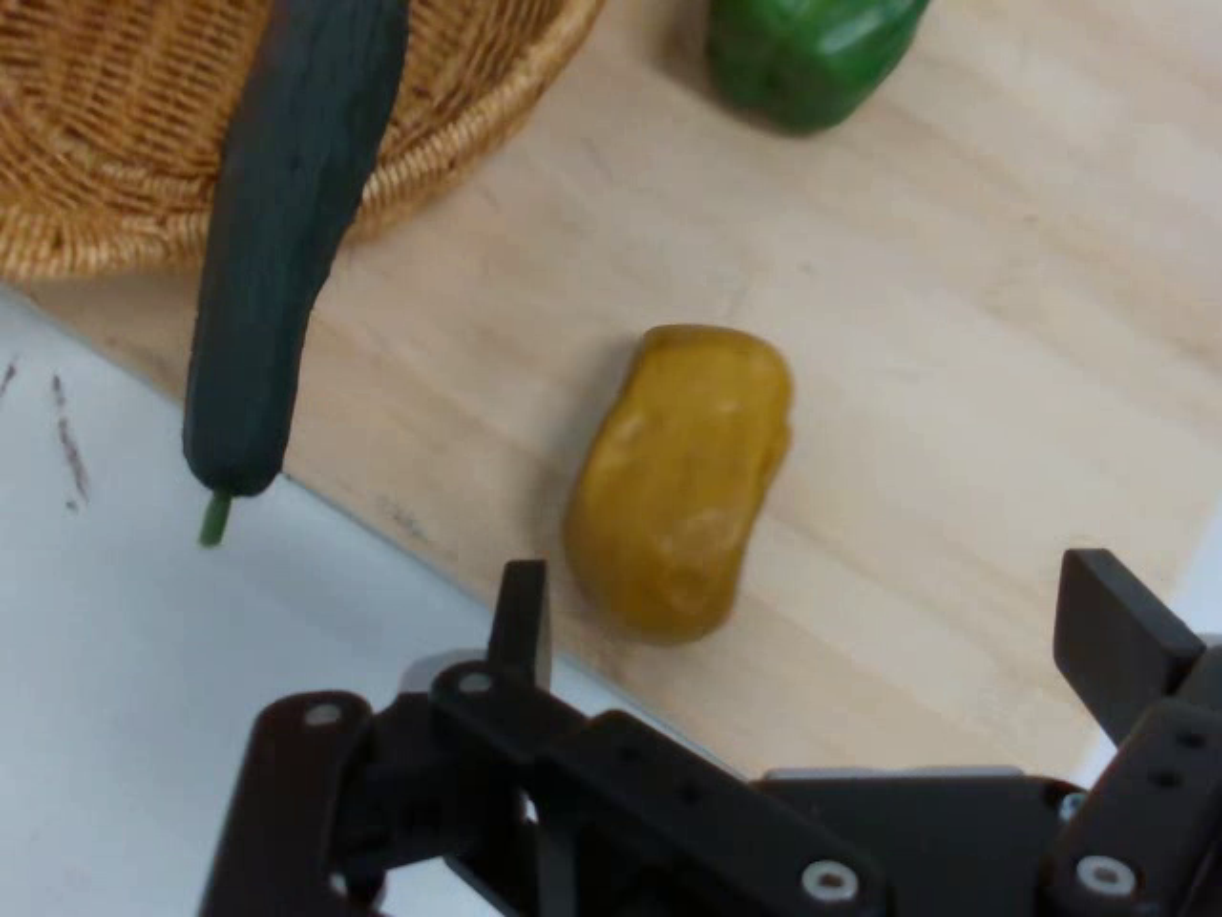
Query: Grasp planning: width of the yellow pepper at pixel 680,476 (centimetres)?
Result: Around 4.9 centimetres.
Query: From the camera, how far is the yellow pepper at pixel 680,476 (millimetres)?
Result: Around 308 millimetres.
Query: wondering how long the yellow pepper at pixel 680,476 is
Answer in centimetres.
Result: Around 8.9 centimetres.
